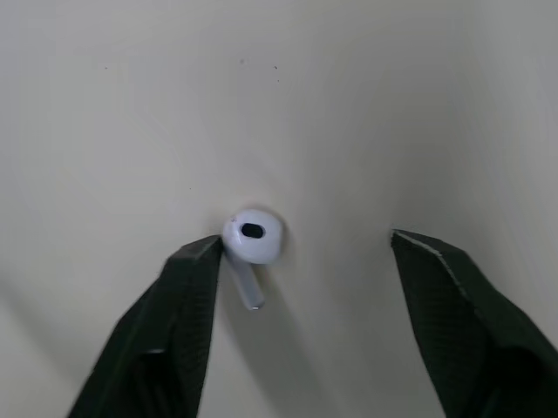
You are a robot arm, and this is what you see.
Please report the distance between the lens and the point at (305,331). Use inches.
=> 4.4 inches
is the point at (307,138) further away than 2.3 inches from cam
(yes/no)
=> Yes
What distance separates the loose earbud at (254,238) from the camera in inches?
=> 3.8 inches
